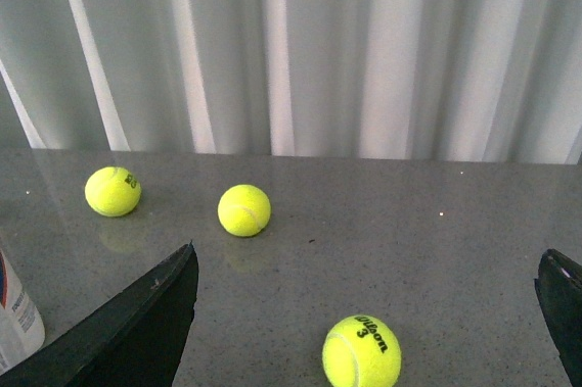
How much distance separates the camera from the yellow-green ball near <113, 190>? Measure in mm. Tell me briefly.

Estimated at 540 mm.

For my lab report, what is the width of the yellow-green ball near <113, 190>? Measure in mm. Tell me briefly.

Maybe 70 mm.

